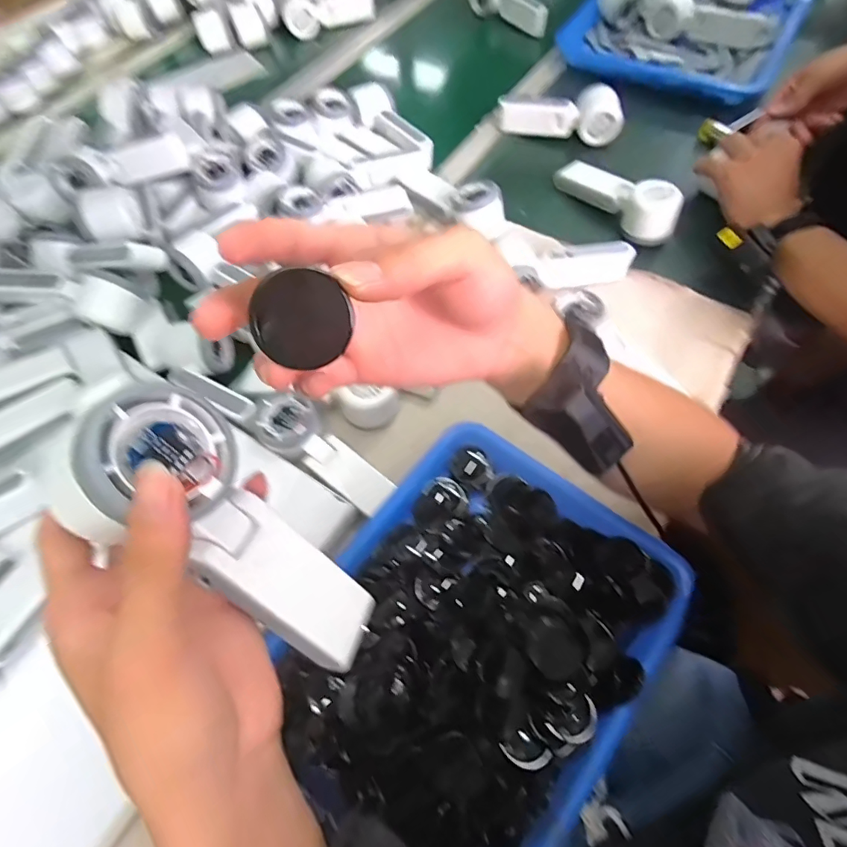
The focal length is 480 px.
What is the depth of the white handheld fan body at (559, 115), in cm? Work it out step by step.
Endpoints: (498, 128), (623, 110)
True span ≈ 18.2 cm
Span in pixels = √((623 − 498)² + (128 − 110)²) = 126 px
Distance = focal length × true span ÷ span in pixels = 480 × 18.2 ÷ 126 = 69.3 cm
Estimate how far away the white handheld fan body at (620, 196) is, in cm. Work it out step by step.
Endpoints: (553, 179), (678, 221)
True span ≈ 16.7 cm
Span in pixels = √((678 − 553)² + (221 − 179)²) = 132 px
Distance = focal length × true span ÷ span in pixels = 480 × 16.7 ÷ 132 = 60.7 cm
